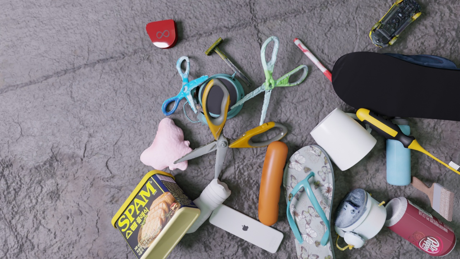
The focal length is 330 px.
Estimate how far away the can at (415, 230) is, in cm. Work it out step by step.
Opposite edges: (386, 205), (453, 248)
Physical size across the line of sight: about 14.6 cm
Size in the image = sqrt((453 - 386)^2 + (248 - 205)^2) = 80 px
Depth = focal length * physical size / size in the image = 330 * 14.6 / 80 = 60.2 cm
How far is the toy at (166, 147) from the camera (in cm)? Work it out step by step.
Opposite edges: (171, 119), (145, 164)
Physical size across the line of sight: about 10.1 cm
Size in the image = sqrt((171 - 145)^2 + (164 - 119)^2) = 52 px
Depth = focal length * physical size / size in the image = 330 * 10.1 / 52 = 64.1 cm
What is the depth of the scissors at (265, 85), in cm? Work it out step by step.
Opposite edges: (272, 35), (232, 109)
Physical size across the line of sight: about 15.2 cm
Size in the image = sqrt((272 - 232)^2 + (109 - 35)^2) = 84 px
Depth = focal length * physical size / size in the image = 330 * 15.2 / 84 = 59.7 cm
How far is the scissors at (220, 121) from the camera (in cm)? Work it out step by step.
Opposite edges: (227, 88), (174, 163)
Physical size across the line of sight: about 16.6 cm
Size in the image = sqrt((227 - 174)^2 + (163 - 88)^2) = 92 px
Depth = focal length * physical size / size in the image = 330 * 16.6 / 92 = 59.5 cm
